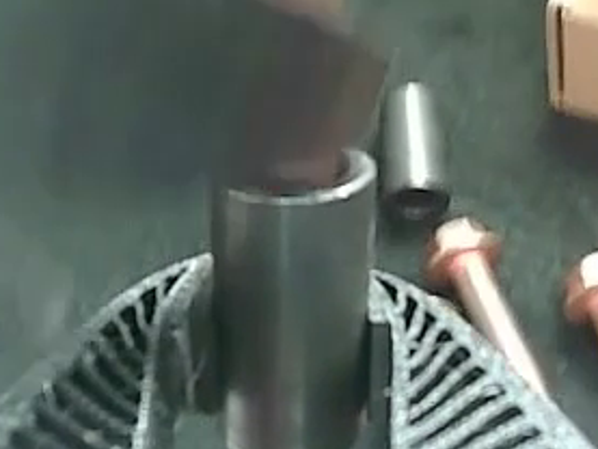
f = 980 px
Where along the depth axis is the sleeve at (x=296, y=318), counting from the camera? Use centimetres. Roughly is fine.

12

Check which of point (x=283, y=171) and point (x=456, y=52) is farther from the camera.

point (x=456, y=52)

Depth ordering question: point (x=454, y=98) in front of point (x=316, y=100) relative to the camera?

No

